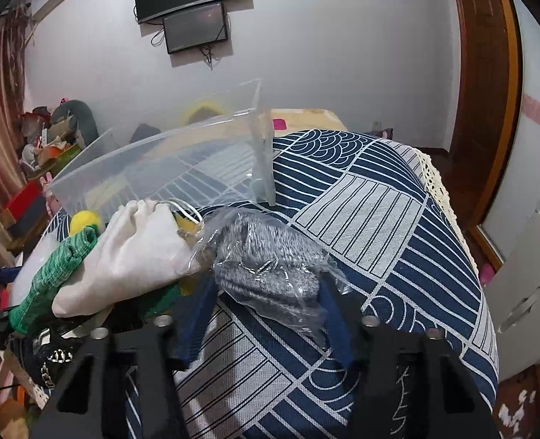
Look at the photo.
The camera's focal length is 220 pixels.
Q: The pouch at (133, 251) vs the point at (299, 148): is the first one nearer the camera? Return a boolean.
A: true
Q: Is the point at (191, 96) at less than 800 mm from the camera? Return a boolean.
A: false
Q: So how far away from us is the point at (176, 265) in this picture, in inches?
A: approximately 4.2 in
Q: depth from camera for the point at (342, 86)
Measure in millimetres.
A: approximately 1302 mm
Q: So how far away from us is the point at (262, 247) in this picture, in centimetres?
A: approximately 11.8 cm
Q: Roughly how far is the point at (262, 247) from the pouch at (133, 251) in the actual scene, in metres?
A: approximately 0.070 m
